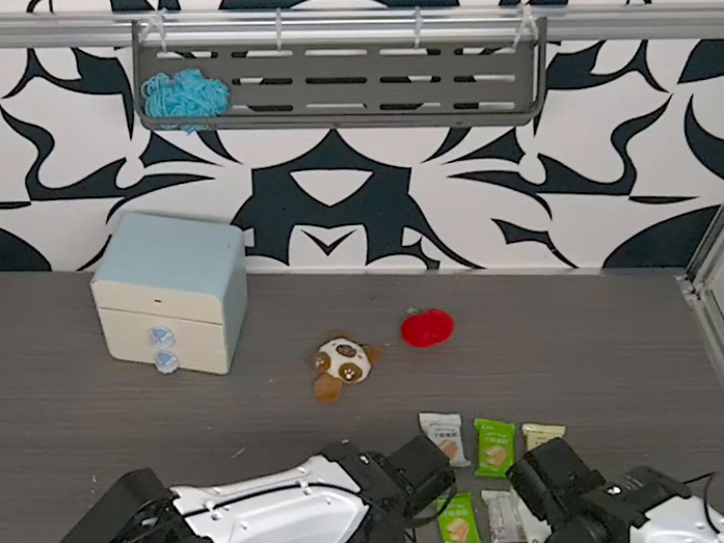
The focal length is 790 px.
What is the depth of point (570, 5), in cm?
93.4
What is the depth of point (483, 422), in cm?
104.1
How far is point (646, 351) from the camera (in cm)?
114.8
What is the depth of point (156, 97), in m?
0.922
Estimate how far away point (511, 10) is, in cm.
94.0
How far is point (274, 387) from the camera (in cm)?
108.8
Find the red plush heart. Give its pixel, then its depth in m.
(431, 328), 1.137 m
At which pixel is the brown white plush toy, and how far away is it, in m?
(342, 359), 1.082 m
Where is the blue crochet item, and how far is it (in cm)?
(189, 97), 92.1 cm
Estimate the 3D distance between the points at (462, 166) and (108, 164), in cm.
50.2
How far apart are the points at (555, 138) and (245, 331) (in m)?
0.509
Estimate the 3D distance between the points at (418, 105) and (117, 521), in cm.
74.3
